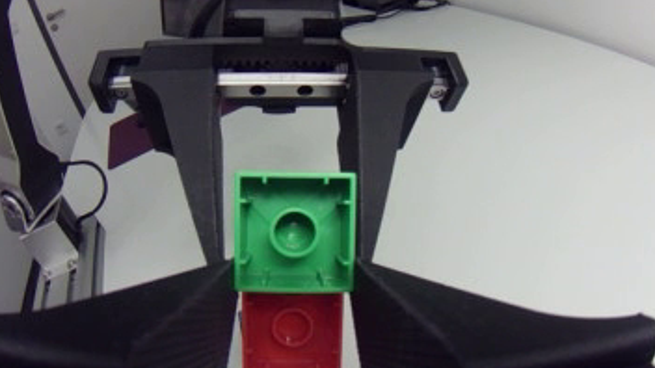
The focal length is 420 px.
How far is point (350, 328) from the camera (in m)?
0.330
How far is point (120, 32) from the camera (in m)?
2.602
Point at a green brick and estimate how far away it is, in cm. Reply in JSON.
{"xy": [293, 207], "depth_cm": 10.9}
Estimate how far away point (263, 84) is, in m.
0.173
